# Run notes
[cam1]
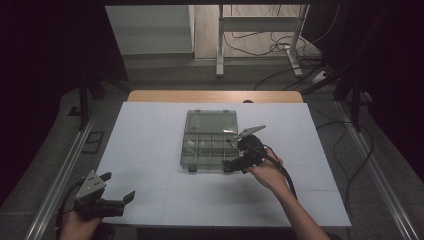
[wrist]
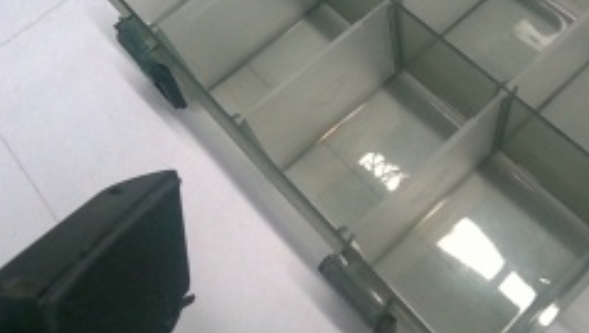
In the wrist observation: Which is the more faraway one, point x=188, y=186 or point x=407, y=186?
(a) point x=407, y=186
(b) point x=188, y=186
(b)

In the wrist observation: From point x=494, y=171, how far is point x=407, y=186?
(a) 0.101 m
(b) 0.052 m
(b)

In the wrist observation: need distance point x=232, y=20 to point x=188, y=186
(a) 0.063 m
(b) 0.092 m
(a)

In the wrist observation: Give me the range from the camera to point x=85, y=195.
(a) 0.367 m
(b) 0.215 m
(b)

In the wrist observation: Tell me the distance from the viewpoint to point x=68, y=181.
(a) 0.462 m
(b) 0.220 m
(b)

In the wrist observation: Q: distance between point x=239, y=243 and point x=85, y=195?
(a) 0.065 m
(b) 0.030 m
(a)

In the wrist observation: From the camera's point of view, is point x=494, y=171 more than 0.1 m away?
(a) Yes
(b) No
(a)

